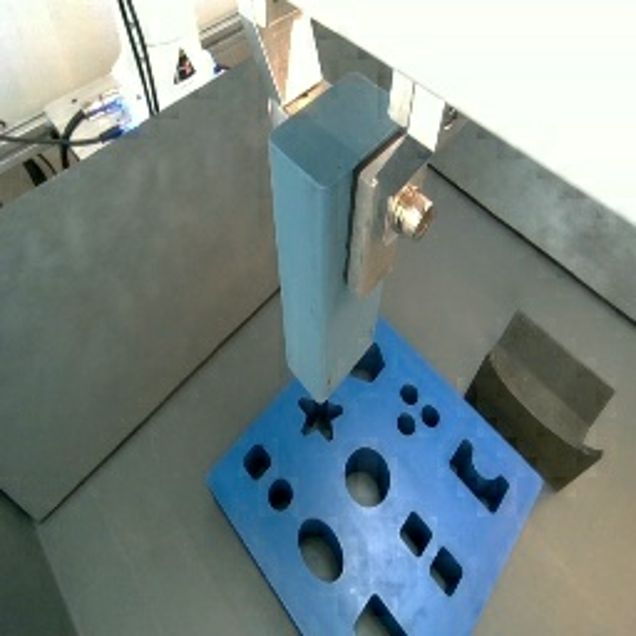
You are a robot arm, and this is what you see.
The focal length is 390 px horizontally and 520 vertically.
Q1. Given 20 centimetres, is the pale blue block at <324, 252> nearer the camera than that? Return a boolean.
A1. true

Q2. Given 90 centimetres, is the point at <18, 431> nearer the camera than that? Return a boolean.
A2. true

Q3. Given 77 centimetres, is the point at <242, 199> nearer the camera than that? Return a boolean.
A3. true

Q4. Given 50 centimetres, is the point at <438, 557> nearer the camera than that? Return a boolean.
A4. true

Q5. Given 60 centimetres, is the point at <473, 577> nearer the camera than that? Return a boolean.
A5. true

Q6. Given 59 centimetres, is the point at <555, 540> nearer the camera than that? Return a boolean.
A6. true

